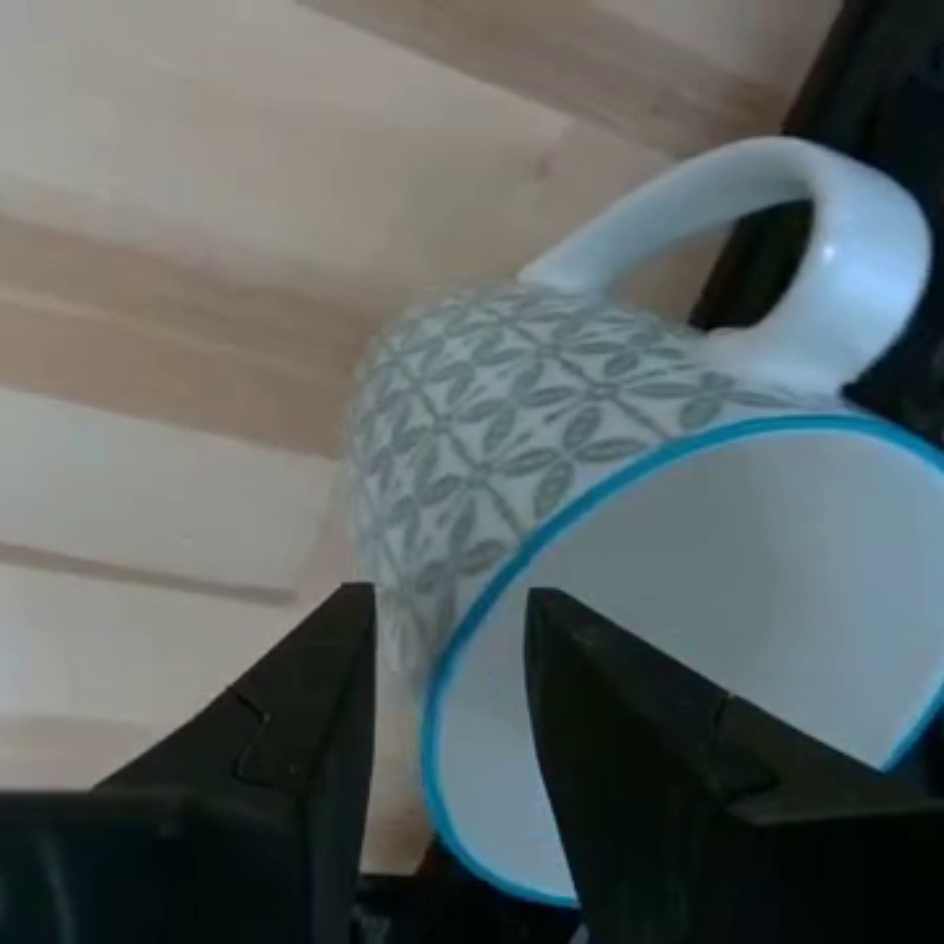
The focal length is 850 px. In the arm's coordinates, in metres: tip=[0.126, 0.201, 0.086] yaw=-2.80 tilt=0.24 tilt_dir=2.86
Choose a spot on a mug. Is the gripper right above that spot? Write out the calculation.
Mug: pixel (628, 460)
Where the gripper would land: (459, 620)
Gap right in the image ≈ 0.020 m
Gap up in the image ≈ 0.021 m
Image right, in the arm's axes = (cos(yaw), sin(yaw)) = (cos(-2.80), sin(-2.80)) = (-0.942, -0.335)
Image up, in the arm's axes = (-sin(yaw), cos(yaw)) = (0.335, -0.942)
Move = gap right * image right + gap up * image up = 0.020 * (-0.942, -0.335) + 0.021 * (0.335, -0.942) = (-0.012, -0.026) m
New position = tip + move = (0.126, 0.201) + (-0.012, -0.026) = (0.114, 0.175) m
Distance to move = sqrt((-0.012)^2 + (-0.026)^2) = 0.029 m
Lined up (within 0.02 m)? 0.029 >= 0.02, so no
